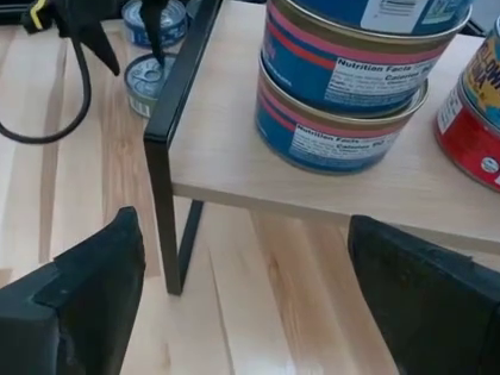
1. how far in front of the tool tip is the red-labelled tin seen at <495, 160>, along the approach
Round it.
roughly 0.08 metres
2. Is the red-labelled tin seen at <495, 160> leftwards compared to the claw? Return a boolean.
false
